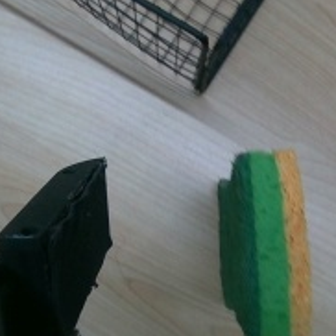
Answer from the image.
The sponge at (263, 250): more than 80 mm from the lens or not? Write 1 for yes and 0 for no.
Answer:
1
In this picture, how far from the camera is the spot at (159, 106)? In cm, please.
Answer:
Looks like 26.1 cm.
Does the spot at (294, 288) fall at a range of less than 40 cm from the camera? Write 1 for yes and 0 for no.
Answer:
1
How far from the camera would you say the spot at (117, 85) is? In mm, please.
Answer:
Its depth is about 263 mm.
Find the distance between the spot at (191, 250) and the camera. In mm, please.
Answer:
Approximately 249 mm.
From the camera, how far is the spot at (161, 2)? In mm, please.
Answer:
Its depth is about 268 mm.
